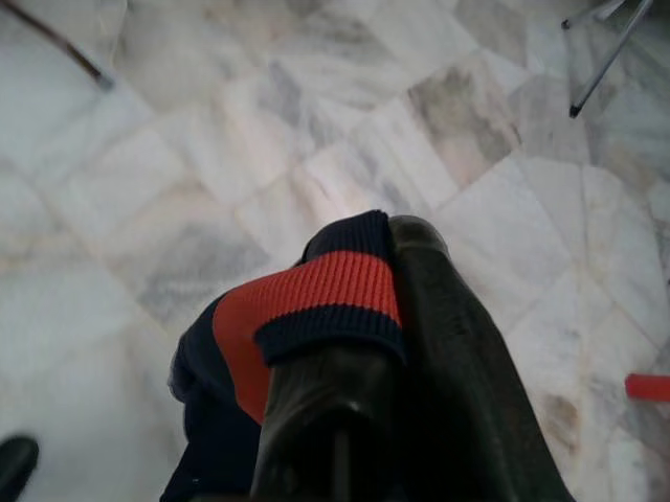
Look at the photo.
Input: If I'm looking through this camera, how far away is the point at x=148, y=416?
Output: 72.9 cm
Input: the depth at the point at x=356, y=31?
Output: 117.6 cm
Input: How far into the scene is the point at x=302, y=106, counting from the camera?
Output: 103.5 cm
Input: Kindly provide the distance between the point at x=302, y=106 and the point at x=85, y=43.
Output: 49.6 cm
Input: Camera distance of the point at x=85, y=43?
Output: 93.7 cm
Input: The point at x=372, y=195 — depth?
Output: 100.3 cm
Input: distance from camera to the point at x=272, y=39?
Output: 108.3 cm
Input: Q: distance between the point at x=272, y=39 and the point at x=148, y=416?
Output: 91.4 cm
